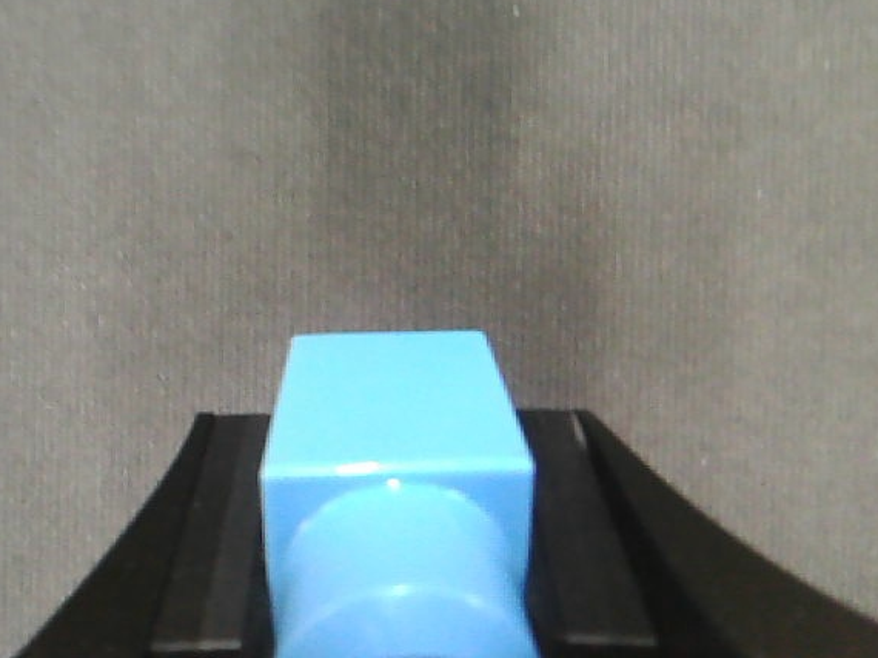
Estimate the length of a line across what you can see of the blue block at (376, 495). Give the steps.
Actual size: about 2.8 cm
Endpoints: (262, 496), (532, 494)
Apparent size = sqrt((532 - 262)^2 + (496 - 494)^2) = 270 px
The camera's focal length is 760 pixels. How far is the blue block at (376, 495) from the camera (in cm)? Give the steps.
Distance from the camera = focal length * actual size / apparent size = 760 * 2.8 / 270 = 7.9 cm
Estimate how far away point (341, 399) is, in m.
0.09
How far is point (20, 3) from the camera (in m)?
0.20
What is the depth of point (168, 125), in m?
0.20
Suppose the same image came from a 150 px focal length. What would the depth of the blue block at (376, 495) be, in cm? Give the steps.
Distance from the camera = focal length * actual size / apparent size = 150 * 2.8 / 270 = 1.6 cm
